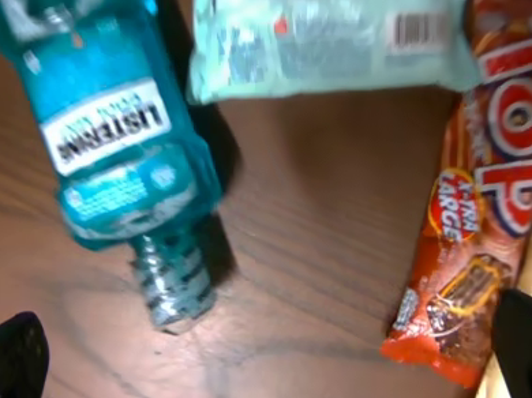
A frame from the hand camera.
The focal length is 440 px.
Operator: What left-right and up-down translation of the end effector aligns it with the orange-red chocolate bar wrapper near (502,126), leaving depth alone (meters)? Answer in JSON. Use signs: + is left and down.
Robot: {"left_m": -0.103, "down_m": -0.015}
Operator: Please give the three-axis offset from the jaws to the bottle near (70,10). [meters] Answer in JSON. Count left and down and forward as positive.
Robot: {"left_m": 0.079, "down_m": -0.058, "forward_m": 0.127}
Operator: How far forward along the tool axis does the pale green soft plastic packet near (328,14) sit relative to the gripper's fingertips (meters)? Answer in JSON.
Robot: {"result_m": 0.123}
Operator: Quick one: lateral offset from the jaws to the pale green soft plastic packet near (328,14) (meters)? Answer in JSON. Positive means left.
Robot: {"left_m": -0.029}
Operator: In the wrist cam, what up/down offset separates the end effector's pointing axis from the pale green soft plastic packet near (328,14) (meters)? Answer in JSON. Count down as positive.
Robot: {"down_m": -0.057}
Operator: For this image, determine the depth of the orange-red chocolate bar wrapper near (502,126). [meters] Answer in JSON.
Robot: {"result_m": 0.184}
